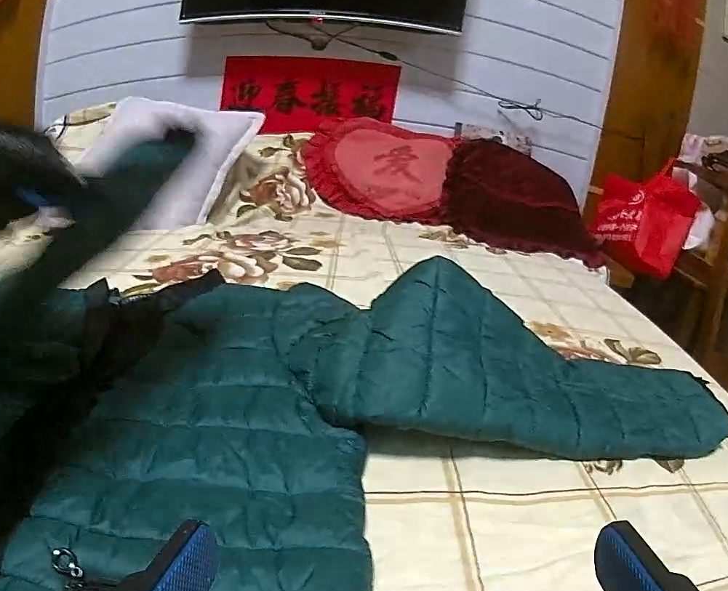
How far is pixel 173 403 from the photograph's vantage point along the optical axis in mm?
297

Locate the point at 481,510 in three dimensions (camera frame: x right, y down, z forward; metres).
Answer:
(0.076, 0.137, 0.257)

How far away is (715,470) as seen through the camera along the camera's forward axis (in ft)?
0.980

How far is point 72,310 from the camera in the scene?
0.416m

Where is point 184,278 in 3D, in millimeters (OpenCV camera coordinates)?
(-242, -31, 577)

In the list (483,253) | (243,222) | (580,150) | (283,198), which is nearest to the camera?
(483,253)

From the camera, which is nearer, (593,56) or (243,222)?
(243,222)

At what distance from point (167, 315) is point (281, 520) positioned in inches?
10.64

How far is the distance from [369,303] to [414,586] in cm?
36.9

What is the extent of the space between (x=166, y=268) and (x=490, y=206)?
83.9cm

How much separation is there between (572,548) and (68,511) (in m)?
0.306

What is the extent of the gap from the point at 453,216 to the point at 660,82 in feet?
3.015

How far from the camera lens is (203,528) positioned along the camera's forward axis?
89 millimetres

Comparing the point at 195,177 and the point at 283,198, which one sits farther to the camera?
the point at 283,198

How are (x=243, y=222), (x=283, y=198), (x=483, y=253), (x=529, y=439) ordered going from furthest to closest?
(x=283, y=198) > (x=243, y=222) > (x=483, y=253) > (x=529, y=439)

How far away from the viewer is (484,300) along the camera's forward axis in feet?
1.225

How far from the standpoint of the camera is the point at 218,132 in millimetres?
946

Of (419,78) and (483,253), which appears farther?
(419,78)

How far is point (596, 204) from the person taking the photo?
131.9 centimetres

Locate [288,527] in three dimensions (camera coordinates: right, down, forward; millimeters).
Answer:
(-41, 116, 205)

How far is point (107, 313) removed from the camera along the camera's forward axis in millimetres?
384

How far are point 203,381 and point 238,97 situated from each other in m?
1.086

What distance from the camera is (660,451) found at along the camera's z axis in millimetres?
307
